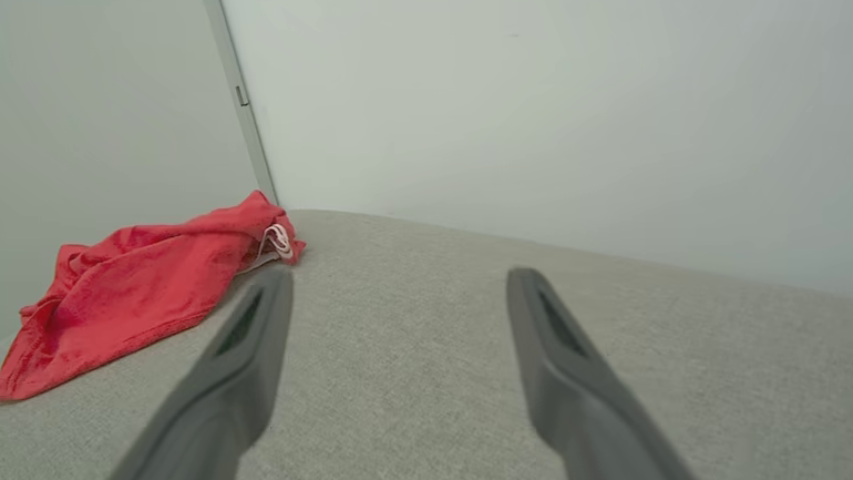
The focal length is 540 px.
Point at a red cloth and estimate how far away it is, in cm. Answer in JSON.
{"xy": [141, 284], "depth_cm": 44.7}
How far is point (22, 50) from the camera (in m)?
0.696
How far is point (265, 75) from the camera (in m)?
0.915
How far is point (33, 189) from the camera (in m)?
0.732
